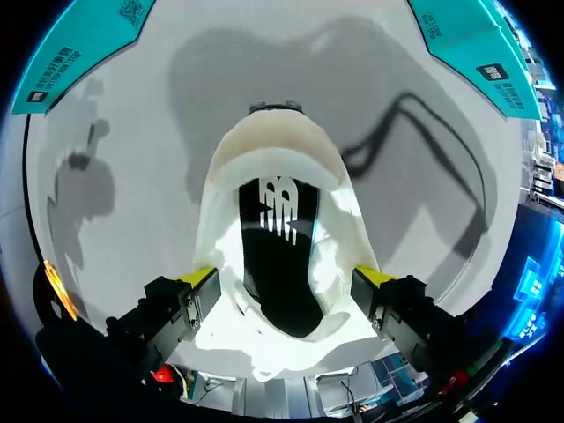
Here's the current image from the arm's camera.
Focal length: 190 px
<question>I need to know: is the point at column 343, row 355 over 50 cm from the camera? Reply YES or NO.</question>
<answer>NO.</answer>
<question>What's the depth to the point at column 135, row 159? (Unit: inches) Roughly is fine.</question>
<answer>6 in, roughly.</answer>
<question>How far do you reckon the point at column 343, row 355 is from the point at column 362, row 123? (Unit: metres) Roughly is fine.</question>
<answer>Around 0.39 m, point to point.</answer>
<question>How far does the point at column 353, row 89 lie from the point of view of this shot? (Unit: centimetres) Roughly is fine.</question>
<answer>The depth is 15 cm.</answer>
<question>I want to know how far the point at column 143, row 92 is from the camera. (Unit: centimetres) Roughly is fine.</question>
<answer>About 13 cm from the camera.</answer>
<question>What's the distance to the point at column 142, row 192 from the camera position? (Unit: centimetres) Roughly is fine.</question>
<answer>16 cm from the camera.</answer>
